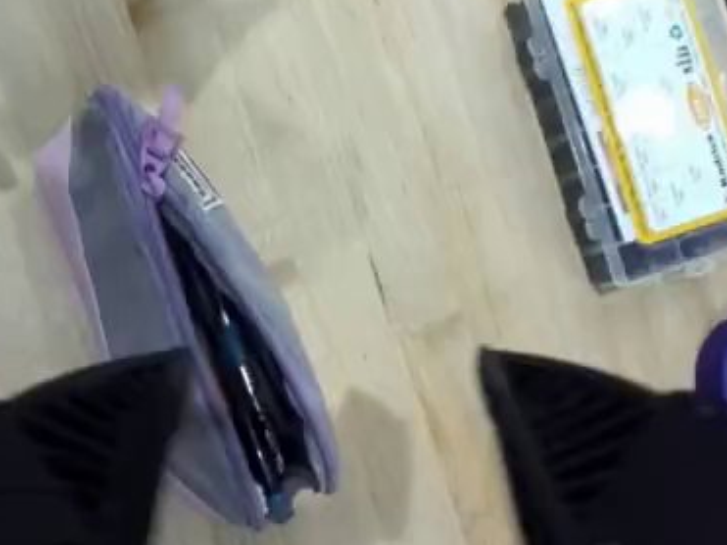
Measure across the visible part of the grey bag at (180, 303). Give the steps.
Physical size ~ 22.3 cm
Edges: (82, 111), (289, 514)
Apparent size = sqrt((289 - 82)**2 + (514 - 111)**2) = 453 px
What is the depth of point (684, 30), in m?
0.45
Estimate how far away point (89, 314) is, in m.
0.37
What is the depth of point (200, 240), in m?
0.32
